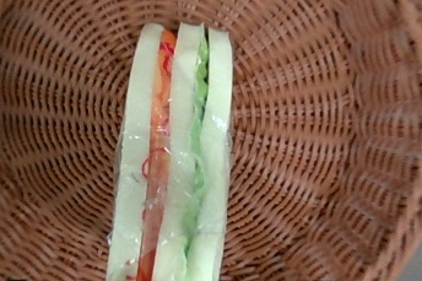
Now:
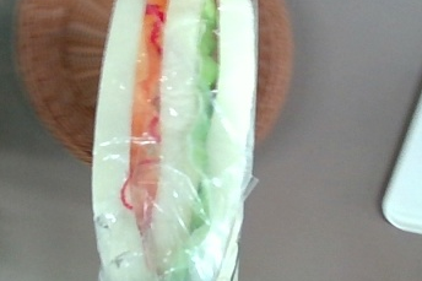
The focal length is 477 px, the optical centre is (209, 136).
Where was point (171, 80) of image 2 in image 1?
moved
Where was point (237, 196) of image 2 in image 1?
moved
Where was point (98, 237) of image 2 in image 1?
moved
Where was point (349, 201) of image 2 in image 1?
out of view
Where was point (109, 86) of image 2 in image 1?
moved
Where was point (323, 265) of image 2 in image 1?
out of view
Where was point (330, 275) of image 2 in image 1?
out of view
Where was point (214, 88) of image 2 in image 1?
moved
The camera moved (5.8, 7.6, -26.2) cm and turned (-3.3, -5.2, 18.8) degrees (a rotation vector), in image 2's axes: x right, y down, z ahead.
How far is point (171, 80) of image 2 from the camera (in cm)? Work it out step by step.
In image 1: it moved, so can't triangulate
Depth by eye ≈ 13.3 cm
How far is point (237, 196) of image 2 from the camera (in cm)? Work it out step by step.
In image 1: it moved, so can't triangulate
Depth by eye ≈ 13.1 cm
